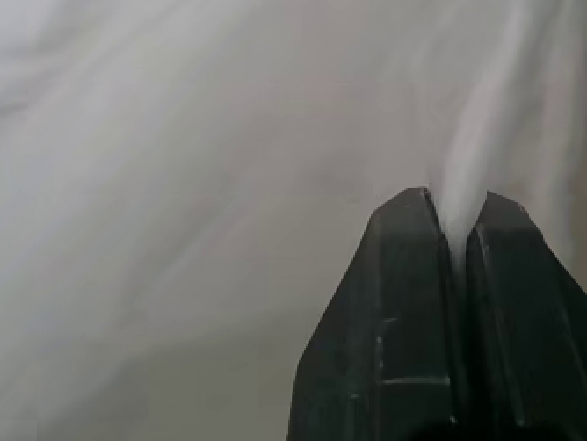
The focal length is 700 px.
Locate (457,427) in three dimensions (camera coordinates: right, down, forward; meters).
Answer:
(0.014, 0.017, 0.058)

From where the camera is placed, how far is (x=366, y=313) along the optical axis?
69 millimetres

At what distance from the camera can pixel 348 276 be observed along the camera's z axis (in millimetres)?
75

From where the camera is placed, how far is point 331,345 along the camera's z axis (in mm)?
68

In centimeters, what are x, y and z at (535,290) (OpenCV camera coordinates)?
(2.4, 0.7, 6.8)

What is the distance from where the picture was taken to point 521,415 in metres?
0.057

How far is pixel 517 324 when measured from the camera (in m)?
0.064

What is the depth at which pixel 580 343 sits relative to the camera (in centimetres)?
6.3

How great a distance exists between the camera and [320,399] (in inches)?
2.50

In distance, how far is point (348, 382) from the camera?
0.063 m

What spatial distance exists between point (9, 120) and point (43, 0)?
0.043 metres

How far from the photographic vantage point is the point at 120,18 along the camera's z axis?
187 millimetres

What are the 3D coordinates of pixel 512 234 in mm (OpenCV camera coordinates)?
(24, 2, 74)
